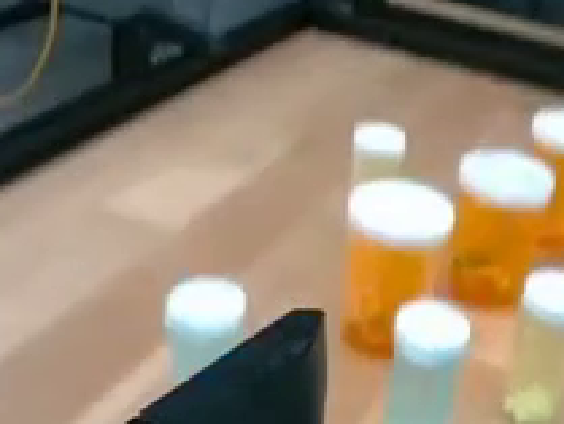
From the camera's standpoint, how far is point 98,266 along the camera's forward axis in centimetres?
42.6

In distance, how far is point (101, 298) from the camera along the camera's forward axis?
0.404 meters

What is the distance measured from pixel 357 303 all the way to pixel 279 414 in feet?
0.963

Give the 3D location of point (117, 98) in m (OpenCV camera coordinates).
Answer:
(-0.101, -0.072, 0.572)

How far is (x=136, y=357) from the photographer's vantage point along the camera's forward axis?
36.9cm

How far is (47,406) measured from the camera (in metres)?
0.341

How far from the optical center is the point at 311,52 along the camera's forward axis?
718 mm

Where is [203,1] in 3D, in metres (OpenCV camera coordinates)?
(-0.231, -0.651, 2.761)

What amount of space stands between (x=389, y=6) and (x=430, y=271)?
493mm

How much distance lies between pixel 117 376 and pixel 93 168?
18.1 centimetres

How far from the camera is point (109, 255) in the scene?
436 millimetres

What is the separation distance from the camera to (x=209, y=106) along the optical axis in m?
0.605

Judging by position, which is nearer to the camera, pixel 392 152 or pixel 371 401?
pixel 371 401

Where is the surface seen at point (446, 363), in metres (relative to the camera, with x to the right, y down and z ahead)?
(0.056, 0.051, 0.292)

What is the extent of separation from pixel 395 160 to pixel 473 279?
70 millimetres

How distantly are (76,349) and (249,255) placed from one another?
0.105m

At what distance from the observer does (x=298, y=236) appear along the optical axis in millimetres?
463

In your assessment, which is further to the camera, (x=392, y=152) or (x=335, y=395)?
(x=392, y=152)

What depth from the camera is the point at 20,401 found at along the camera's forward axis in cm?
34.3

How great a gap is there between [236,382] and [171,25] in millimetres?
588
